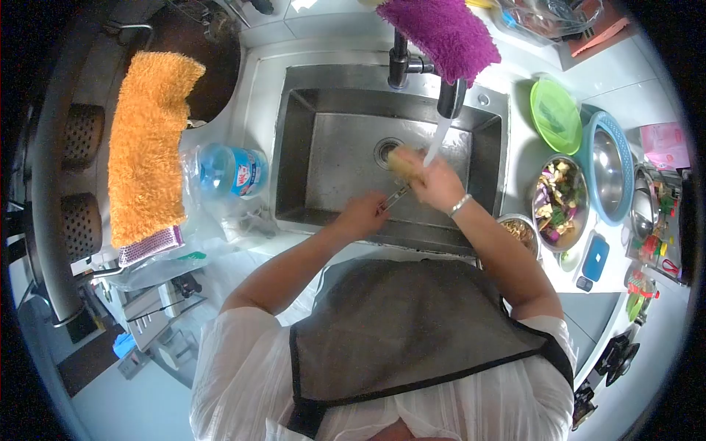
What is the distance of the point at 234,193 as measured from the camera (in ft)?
1.41

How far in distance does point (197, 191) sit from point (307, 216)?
0.54 metres

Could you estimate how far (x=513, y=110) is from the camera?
0.41m

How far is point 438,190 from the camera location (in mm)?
381

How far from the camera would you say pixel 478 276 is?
1.088 feet

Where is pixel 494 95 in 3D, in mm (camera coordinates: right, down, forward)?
(375, -354, 426)

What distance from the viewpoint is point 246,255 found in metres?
1.69

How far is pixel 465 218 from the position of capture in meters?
0.36

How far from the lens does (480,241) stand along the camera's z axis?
334 mm

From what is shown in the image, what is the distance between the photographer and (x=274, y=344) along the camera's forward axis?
221 millimetres

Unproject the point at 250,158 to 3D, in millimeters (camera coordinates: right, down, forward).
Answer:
(-231, -163, 457)

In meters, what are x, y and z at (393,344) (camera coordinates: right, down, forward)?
(0.043, 0.118, 0.208)

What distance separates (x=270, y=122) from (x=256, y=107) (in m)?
0.07

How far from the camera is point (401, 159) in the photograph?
0.41m
